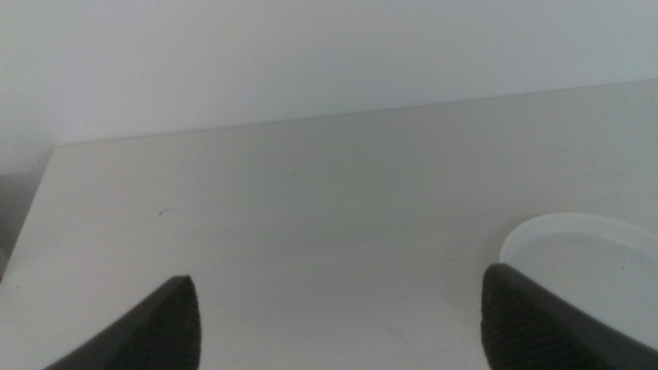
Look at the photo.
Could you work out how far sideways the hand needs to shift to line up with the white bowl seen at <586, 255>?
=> Around 258 millimetres right.
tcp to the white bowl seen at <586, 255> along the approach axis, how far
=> 317 millimetres more.
